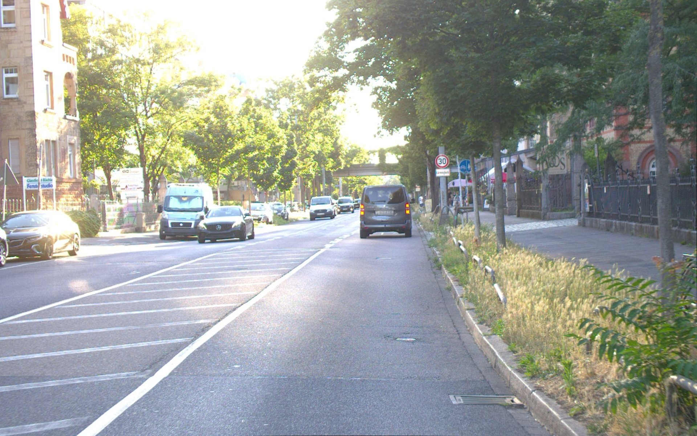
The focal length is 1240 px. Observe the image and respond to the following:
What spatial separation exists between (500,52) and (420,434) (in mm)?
15468

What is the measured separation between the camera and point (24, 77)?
6736 centimetres

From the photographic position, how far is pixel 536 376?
9926 millimetres

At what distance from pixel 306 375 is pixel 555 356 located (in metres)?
2.17

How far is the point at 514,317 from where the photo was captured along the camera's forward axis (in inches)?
524

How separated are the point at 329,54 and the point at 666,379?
48610 mm

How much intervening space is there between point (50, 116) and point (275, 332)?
2012 inches

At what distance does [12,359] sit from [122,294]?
320 inches

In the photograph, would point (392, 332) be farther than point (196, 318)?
No

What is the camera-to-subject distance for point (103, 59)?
79301mm

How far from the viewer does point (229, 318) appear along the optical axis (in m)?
15.9

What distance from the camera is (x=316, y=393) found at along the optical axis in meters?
9.90

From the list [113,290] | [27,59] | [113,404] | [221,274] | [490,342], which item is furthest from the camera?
[27,59]

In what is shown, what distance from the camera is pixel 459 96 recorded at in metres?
21.2

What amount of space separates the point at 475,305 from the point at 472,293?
2438 millimetres

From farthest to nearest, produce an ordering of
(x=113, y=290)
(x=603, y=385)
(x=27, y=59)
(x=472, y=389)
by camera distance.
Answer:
(x=27, y=59)
(x=113, y=290)
(x=472, y=389)
(x=603, y=385)

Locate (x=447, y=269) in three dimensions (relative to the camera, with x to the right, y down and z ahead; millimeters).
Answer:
(2078, 1142, 25502)

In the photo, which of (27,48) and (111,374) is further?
(27,48)

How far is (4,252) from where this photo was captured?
32.0m

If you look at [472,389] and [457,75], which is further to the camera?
[457,75]

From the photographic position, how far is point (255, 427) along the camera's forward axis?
27.7ft

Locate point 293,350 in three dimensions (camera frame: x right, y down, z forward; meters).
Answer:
(-0.53, 1.38, 12.66)

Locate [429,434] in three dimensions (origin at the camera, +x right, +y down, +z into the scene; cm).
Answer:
(55, 145, 821)
